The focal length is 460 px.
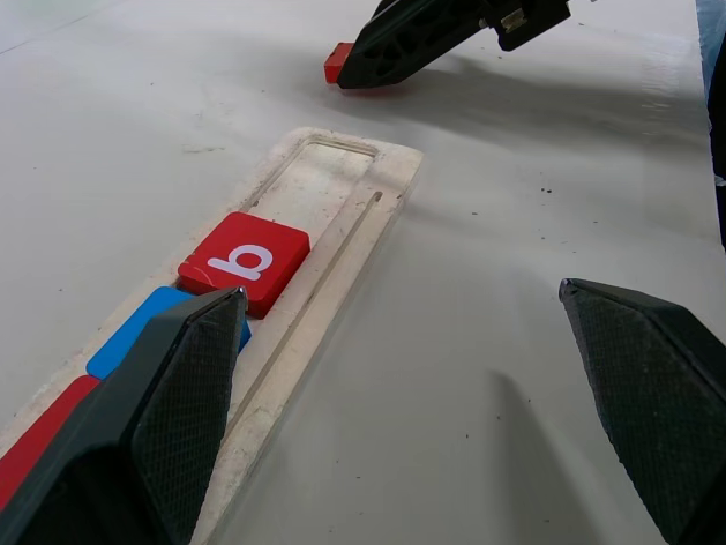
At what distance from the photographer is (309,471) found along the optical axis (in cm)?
10.6

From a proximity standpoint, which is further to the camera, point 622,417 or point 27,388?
point 27,388

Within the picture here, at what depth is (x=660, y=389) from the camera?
70 mm

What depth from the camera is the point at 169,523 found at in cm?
6.4

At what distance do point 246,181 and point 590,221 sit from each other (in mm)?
129

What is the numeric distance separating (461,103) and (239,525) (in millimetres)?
201

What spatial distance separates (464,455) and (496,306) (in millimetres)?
48

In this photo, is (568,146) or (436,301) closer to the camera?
(436,301)

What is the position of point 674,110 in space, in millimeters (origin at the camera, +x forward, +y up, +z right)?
(214, 78, 150)

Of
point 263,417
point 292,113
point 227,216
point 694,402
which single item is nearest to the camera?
point 694,402

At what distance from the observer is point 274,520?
98mm

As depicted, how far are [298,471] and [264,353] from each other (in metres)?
0.03

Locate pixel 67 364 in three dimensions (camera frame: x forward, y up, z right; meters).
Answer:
(0.120, -0.025, -0.079)

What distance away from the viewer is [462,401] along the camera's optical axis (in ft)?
0.38

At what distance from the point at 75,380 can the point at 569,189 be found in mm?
174

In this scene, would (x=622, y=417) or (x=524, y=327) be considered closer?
(x=622, y=417)

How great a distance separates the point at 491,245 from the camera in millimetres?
155

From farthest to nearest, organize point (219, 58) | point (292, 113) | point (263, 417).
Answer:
point (219, 58), point (292, 113), point (263, 417)

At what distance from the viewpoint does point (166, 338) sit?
0.238ft

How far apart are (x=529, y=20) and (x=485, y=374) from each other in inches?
5.83

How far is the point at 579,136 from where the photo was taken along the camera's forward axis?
19.9cm

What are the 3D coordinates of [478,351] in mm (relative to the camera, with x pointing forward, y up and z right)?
(126, -22, 32)

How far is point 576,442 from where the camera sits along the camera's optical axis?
108 millimetres
